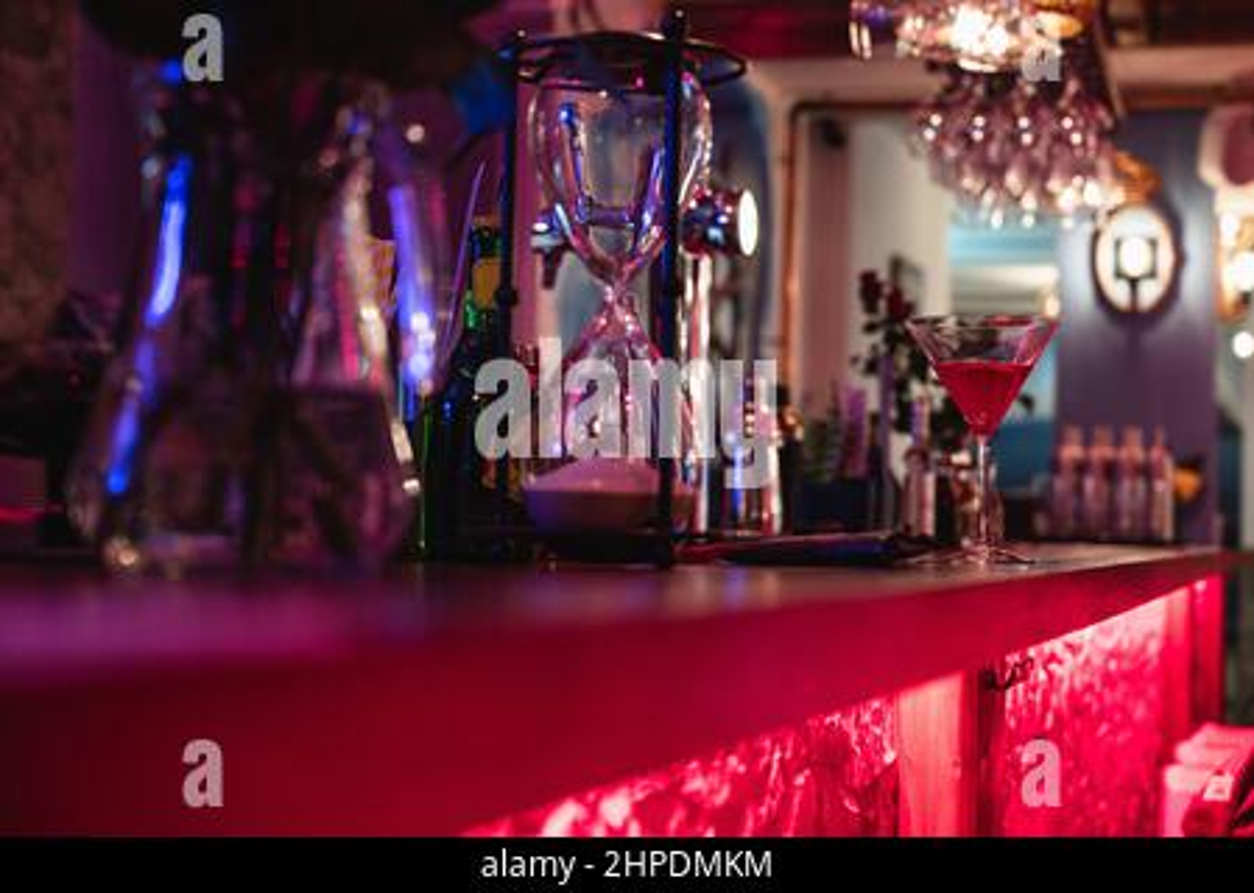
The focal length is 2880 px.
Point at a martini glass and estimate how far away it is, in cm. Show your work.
Pixel: (984, 392)
Edges: (981, 316), (987, 562)
Size in pixels = √((987 - 981)² + (562 - 316)²) = 246 px
Physical size ≈ 20.5 cm
Depth = focal length × physical size / size in pixels = 2880 × 20.5 / 246 = 240.0 cm
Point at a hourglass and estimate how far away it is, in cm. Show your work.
Pixel: (618, 233)
Edges: (613, 32), (657, 528)
Size in pixels = √((657 - 613)² + (528 - 32)²) = 498 px
Physical size ≈ 33.1 cm
Depth = focal length × physical size / size in pixels = 2880 × 33.1 / 498 = 191.4 cm
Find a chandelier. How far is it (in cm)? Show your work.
Pixel: (1020, 146)
Edges: (914, 121), (1121, 174)
Size in pixels = √((1121 - 914)² + (174 - 121)²) = 214 px
Physical size ≈ 36.9 cm
Depth = focal length × physical size / size in pixels = 2880 × 36.9 / 214 = 496.6 cm
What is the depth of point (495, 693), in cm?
114.5
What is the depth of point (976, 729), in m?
1.989
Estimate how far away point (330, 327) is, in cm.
146.5
